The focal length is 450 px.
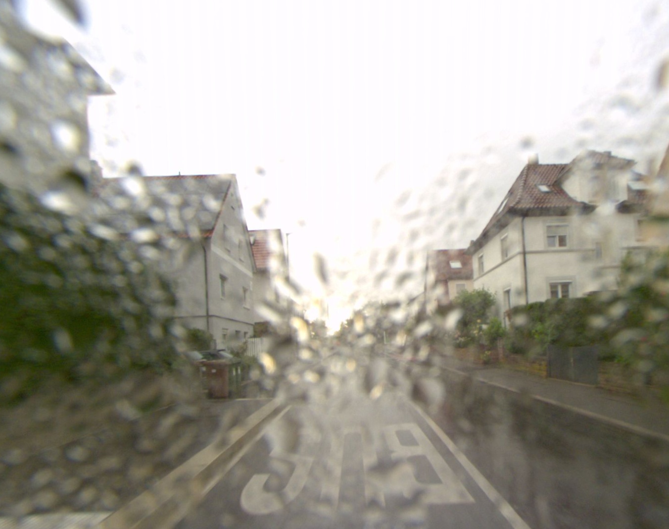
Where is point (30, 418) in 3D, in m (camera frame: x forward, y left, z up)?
(6.11, 3.90, -2.03)

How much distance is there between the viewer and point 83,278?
23.7ft

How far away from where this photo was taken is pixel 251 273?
29236 millimetres

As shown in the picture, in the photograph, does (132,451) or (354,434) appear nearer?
(132,451)

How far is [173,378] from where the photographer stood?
10.6 metres

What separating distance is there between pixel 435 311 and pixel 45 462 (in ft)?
126

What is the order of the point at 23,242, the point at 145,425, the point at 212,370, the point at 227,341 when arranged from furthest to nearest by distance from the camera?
the point at 227,341 > the point at 212,370 > the point at 145,425 > the point at 23,242

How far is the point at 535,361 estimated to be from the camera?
14.3m

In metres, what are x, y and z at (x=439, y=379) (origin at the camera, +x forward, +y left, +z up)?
(39.96, -9.89, -10.65)

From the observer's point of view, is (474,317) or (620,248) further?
(474,317)

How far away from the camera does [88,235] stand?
24.7 feet

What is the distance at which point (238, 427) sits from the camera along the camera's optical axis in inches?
312

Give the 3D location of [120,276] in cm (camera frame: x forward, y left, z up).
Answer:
(834, 360, -27)

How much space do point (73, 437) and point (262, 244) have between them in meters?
30.2

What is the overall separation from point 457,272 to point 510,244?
2393 centimetres

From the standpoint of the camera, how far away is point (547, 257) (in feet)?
70.3

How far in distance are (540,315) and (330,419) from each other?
909 cm

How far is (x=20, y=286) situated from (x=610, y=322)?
1493 cm

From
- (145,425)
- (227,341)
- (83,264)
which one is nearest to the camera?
(83,264)

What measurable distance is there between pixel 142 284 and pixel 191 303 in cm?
1258

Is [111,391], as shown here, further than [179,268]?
No

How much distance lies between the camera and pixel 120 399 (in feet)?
27.2

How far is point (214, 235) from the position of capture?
2243 centimetres
